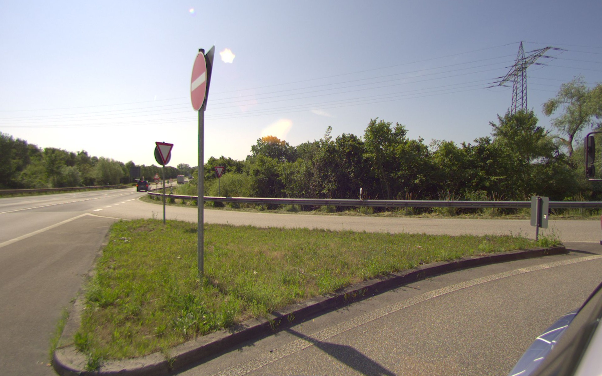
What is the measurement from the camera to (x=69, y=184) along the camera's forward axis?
57.2 metres

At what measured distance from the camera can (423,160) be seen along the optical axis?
20.3 meters

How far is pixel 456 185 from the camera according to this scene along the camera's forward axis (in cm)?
2370

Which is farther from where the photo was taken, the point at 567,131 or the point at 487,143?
the point at 567,131

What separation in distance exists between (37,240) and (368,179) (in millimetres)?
19861

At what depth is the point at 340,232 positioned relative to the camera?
29.3ft

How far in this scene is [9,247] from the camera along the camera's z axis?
7.18 metres

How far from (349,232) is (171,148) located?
21.9 feet

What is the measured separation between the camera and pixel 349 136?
22.8m

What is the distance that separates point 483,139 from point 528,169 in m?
5.14

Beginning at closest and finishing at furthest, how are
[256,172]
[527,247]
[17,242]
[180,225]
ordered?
1. [527,247]
2. [17,242]
3. [180,225]
4. [256,172]

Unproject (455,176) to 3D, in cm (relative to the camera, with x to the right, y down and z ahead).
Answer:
(1102, -50, 2160)

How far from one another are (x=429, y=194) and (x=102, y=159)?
7551cm

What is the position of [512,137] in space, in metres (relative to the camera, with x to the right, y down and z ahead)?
(18.10, -3.83, 26.16)

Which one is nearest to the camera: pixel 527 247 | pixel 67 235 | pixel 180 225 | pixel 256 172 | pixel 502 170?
pixel 527 247

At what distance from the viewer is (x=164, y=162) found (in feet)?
34.8

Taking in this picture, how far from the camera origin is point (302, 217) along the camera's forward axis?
14378 mm

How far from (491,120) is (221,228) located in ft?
87.6

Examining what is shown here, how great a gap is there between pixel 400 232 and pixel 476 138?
19.9m

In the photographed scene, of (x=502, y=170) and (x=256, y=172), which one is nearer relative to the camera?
(x=502, y=170)

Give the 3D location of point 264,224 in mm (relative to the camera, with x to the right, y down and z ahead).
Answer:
(-1216, 1466, 11779)

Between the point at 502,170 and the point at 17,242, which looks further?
the point at 502,170

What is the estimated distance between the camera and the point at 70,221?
474 inches
